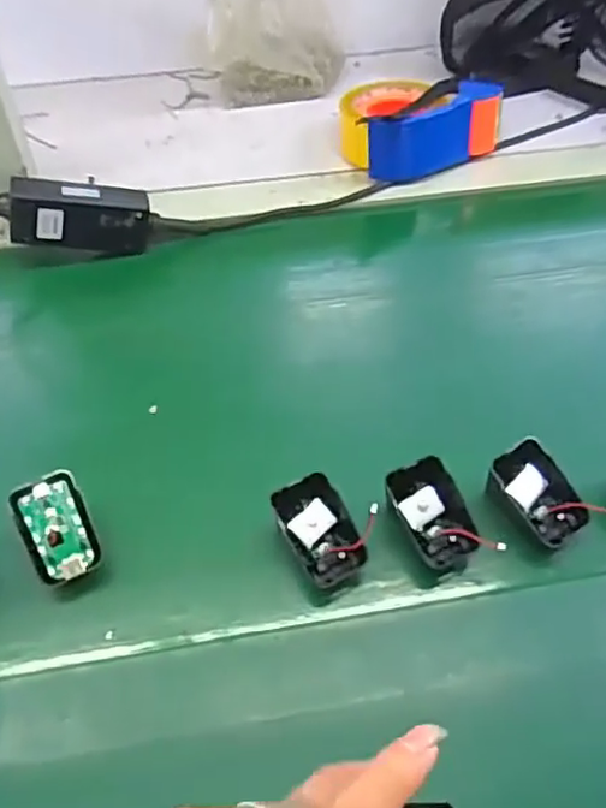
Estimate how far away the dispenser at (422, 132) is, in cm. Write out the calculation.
Endpoints: (340, 116), (501, 87)
True size ≈ 16.5 cm
Size in pixels = √((501 − 340)² + (116 − 87)²) = 164 px
Focal length ≈ 740 px
Depth = focal length × true size / size in pixels = 740 × 16.5 / 164 = 74.5 cm
